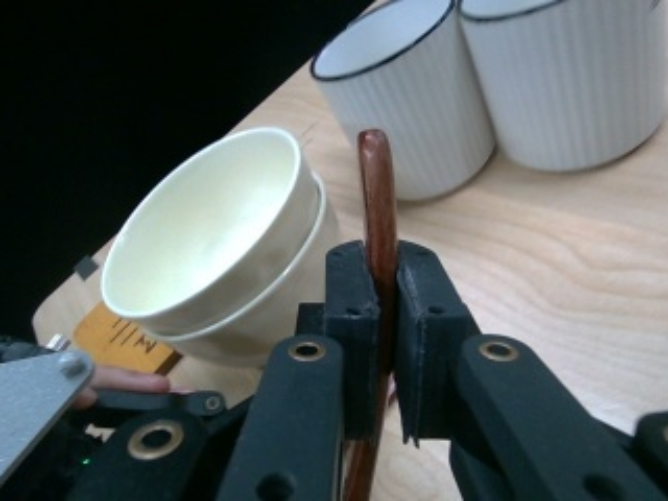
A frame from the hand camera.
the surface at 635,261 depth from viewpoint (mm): 191
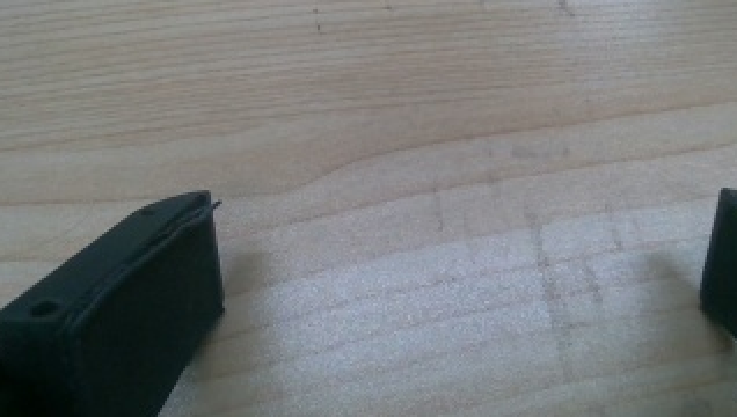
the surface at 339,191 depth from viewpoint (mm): 116
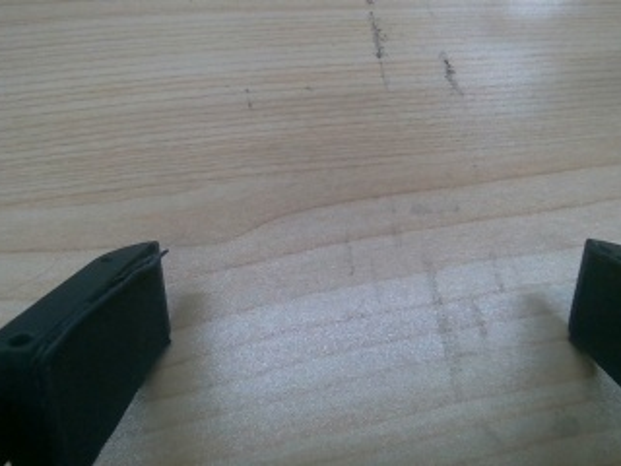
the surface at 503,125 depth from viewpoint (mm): 130
